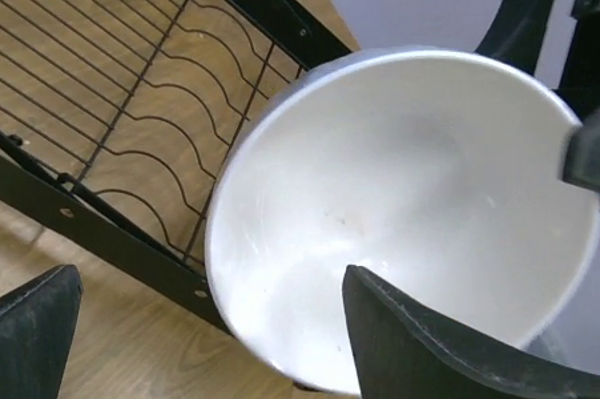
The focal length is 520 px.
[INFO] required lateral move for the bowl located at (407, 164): Right
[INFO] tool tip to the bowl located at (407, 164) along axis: 0.05 m
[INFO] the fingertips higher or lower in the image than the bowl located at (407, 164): Lower
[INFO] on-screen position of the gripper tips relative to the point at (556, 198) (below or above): Below
